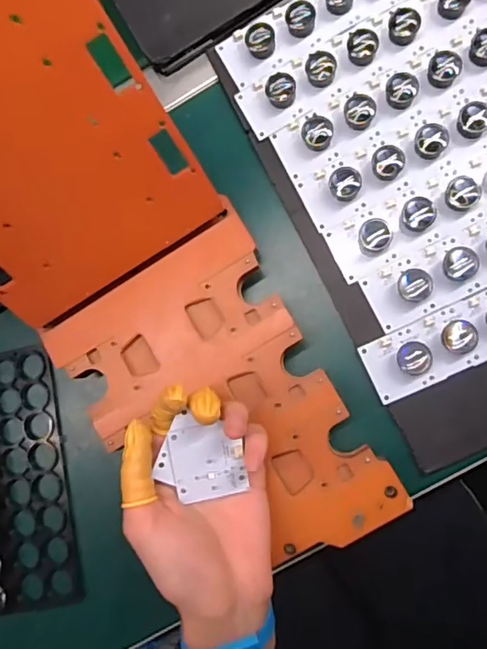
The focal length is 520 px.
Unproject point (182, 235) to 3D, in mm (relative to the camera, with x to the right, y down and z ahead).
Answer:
(-42, -62, 361)

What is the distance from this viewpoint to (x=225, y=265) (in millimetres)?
371

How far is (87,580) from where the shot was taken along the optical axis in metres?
0.401

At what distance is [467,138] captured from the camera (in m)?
0.379

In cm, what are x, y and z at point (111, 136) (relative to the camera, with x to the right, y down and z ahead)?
(-7.8, -11.1, 30.6)

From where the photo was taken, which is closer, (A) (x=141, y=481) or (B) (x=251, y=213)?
(A) (x=141, y=481)

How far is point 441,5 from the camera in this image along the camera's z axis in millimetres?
380

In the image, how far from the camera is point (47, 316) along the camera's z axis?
0.375 metres

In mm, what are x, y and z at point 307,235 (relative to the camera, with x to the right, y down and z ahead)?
(49, -68, 396)

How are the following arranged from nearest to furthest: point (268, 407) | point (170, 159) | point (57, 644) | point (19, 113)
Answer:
point (19, 113) < point (170, 159) < point (268, 407) < point (57, 644)

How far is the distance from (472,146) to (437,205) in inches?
2.02

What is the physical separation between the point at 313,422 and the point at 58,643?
0.842 ft

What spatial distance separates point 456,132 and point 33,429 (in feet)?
1.287

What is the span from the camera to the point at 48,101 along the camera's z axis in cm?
28.5

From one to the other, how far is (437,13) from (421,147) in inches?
4.28

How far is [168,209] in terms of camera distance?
34.6 cm

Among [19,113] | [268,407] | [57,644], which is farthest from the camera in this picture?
[57,644]

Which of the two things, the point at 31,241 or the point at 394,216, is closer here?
the point at 31,241

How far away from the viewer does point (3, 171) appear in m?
0.299

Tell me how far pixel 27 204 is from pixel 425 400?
29.5cm

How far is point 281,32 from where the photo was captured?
0.402 metres

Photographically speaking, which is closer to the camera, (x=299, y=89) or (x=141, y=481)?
(x=141, y=481)

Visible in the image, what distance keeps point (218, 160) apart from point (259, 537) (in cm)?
28.1
